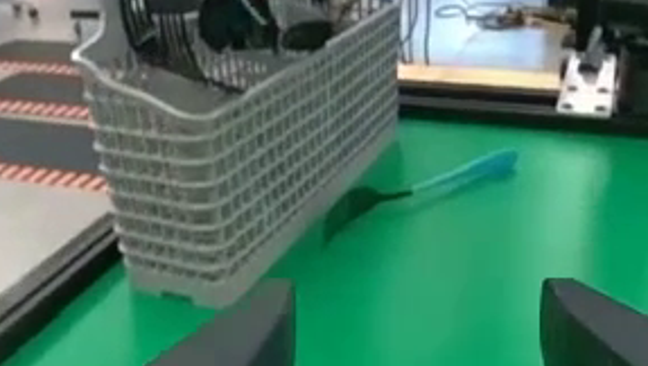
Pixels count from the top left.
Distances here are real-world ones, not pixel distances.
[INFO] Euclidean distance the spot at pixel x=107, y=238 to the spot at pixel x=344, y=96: 20.8 cm
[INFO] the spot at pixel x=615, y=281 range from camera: 47.0 cm
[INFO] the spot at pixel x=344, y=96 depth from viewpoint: 57.8 cm
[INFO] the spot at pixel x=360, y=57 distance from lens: 59.4 cm
